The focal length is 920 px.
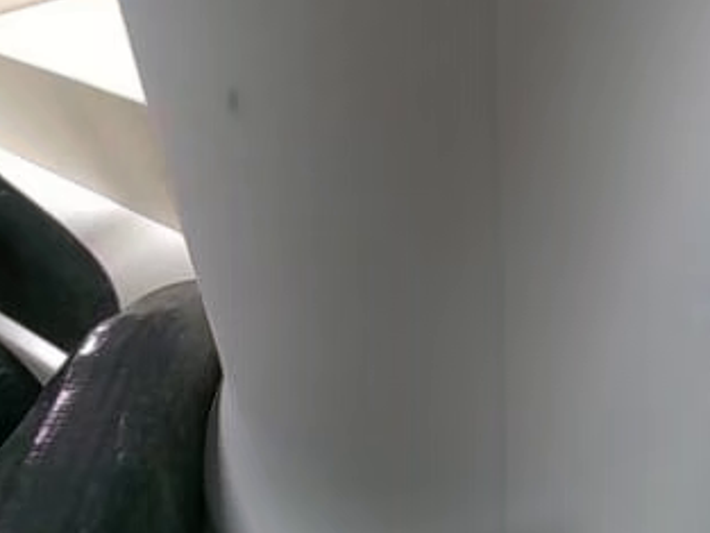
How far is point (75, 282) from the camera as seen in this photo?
0.144 meters

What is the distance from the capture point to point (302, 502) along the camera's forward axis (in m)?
0.063

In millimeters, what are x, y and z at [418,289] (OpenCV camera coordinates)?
(4, 1, 53)

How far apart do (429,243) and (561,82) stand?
1.2 centimetres

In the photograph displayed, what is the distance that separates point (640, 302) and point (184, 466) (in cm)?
3.4

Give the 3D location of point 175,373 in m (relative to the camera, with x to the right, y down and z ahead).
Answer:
(-0.013, 0.008, 0.071)

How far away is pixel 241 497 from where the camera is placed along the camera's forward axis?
0.067 m

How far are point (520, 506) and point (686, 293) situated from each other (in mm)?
17

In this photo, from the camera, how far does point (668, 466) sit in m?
0.061

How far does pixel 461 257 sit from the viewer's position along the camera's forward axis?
5.3 cm

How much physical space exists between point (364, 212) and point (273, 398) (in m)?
0.016

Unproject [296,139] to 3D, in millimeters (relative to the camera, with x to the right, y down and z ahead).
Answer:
(-3, -7, 53)

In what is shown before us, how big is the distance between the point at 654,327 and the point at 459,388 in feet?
0.043

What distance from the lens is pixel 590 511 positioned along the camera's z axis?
0.059 meters

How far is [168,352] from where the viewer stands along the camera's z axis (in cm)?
7.2

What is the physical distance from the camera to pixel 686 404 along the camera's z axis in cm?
6.1

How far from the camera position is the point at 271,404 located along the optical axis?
62 mm
